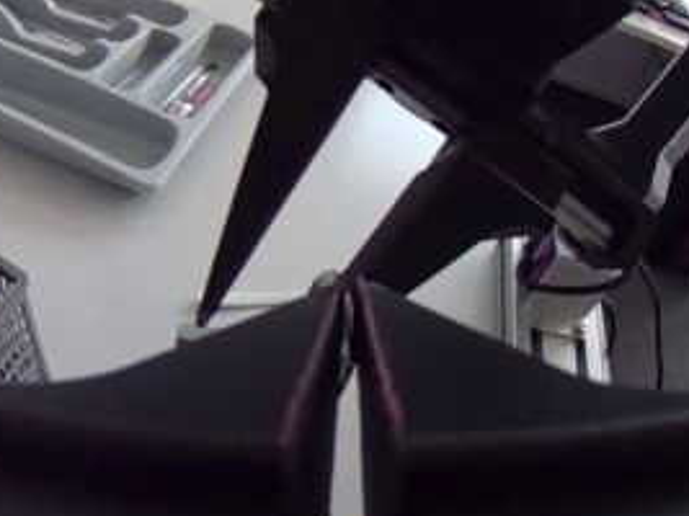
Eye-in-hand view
Estimate the real-world distance between pixel column 669, row 272 and pixel column 388, row 192. (Unit: mm) No need to be exact. Write numbers in words.
=> One thousand five hundred fifty-six millimetres
Depth-wise, pixel column 669, row 272 or pixel column 481, row 321: which comes first?
=> Pixel column 481, row 321
Pixel column 158, row 230 further away than pixel column 602, row 112? Yes or no?
=> No
